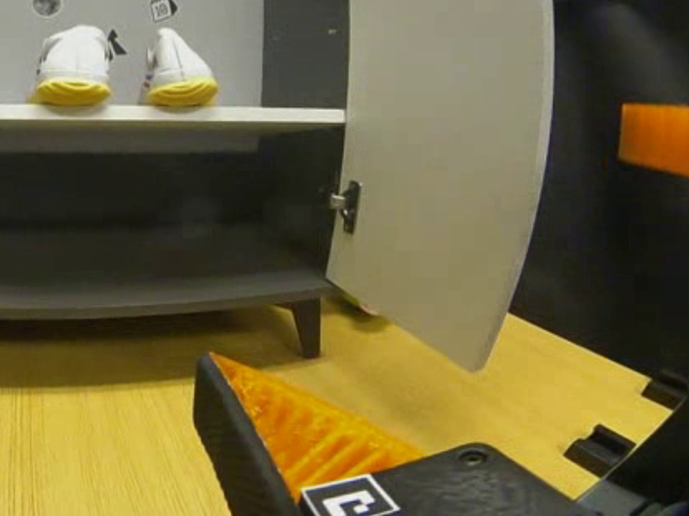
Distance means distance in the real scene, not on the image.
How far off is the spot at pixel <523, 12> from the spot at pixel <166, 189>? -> Best guess: 50.9 centimeters.
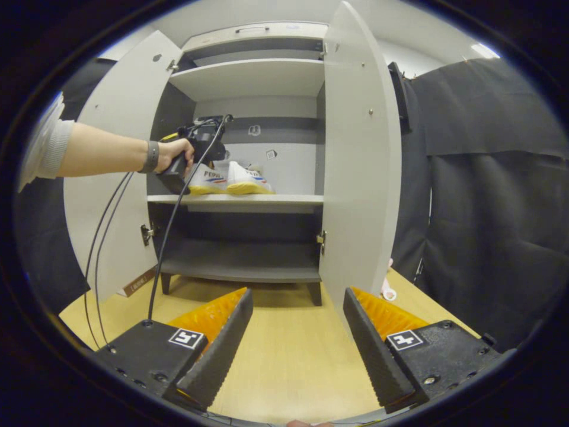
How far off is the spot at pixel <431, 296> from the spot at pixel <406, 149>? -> Best guess: 103.8 centimeters.
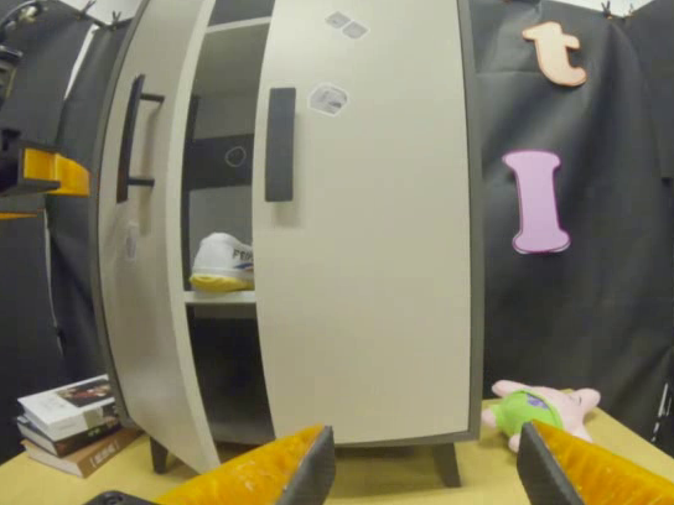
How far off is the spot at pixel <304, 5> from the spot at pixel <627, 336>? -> Best guess: 115.7 centimeters.
